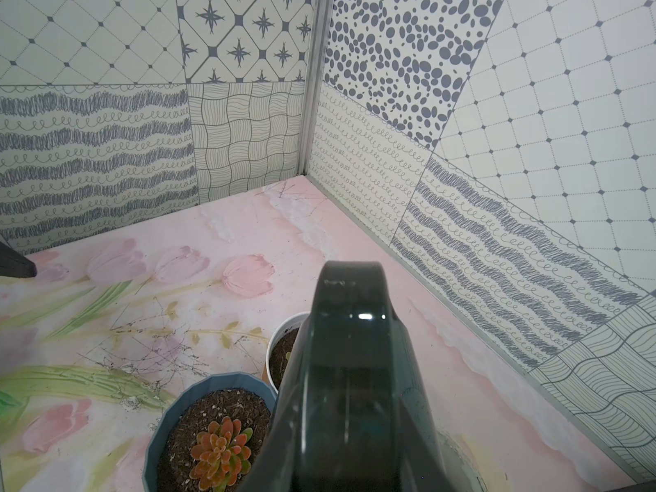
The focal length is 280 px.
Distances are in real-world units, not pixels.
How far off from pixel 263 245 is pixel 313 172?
13.94 inches

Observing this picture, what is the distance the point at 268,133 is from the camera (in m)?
0.78

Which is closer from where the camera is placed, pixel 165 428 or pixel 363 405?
pixel 363 405

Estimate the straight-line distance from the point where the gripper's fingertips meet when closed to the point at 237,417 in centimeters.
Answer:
30.8

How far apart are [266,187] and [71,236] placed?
44.5 centimetres

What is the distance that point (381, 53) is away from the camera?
59.6cm

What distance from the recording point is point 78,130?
0.52 meters

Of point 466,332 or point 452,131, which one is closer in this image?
point 452,131

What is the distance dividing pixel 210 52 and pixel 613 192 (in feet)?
2.47

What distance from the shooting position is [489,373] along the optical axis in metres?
0.55

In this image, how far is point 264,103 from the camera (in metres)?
0.72

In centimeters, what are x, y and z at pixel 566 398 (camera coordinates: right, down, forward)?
(48.9, 29.1, 54.3)

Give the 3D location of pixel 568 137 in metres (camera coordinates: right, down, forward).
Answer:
(0.376, -0.158, 0.407)

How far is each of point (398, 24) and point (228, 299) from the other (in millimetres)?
620

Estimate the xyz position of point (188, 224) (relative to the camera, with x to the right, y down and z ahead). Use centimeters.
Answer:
(-32.6, -4.8, 66.4)

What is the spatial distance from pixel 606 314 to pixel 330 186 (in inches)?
27.27

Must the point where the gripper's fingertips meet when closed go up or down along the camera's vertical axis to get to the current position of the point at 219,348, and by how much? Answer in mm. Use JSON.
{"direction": "down", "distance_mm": 116}

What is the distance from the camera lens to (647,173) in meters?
0.36

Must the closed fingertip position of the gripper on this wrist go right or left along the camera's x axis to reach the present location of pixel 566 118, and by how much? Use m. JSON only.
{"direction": "right", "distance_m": 0.363}

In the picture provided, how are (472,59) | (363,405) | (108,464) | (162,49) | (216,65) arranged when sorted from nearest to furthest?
(363,405)
(108,464)
(472,59)
(162,49)
(216,65)

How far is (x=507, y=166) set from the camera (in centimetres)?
48.3

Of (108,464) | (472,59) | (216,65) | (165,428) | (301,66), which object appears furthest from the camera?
(301,66)

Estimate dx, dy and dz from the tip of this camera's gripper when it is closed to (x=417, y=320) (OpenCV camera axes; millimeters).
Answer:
(195, 104, 510)

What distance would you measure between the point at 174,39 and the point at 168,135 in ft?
0.57

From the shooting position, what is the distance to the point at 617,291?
0.42 m

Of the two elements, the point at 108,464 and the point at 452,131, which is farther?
the point at 452,131

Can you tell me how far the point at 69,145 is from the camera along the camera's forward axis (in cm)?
51.9
